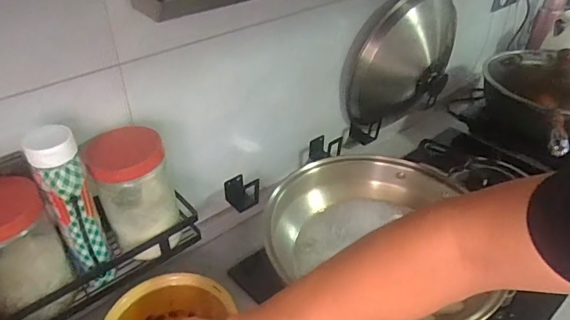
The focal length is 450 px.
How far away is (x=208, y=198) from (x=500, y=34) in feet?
3.507

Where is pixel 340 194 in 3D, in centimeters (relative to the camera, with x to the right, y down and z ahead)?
(10.0, 6.2, 79.8)

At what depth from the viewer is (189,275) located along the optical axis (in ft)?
2.308

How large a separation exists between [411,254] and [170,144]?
0.435 metres

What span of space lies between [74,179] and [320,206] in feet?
1.366

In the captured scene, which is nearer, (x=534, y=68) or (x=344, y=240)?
(x=344, y=240)

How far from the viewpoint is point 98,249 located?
58.3 centimetres

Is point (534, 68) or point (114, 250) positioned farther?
point (534, 68)

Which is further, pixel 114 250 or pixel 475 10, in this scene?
pixel 475 10

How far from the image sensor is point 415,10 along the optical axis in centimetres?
85.0

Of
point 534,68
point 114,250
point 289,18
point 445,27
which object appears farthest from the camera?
point 534,68

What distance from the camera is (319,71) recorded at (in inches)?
34.83

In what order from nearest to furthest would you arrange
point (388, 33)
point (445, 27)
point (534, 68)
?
point (388, 33) < point (445, 27) < point (534, 68)

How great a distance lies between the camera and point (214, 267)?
765 millimetres

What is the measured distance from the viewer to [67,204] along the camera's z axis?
0.519 metres

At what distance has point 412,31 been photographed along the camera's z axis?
89.9 cm

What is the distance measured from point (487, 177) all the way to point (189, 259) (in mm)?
631

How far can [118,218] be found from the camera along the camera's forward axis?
587 millimetres

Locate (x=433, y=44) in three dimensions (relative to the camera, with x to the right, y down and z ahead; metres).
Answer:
(0.341, -0.266, 1.028)

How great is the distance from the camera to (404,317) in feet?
1.237

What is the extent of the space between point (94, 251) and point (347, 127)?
597 mm

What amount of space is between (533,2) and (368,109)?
0.839m

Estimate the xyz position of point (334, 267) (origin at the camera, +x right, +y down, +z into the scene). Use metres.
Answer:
(0.044, 0.096, 0.398)
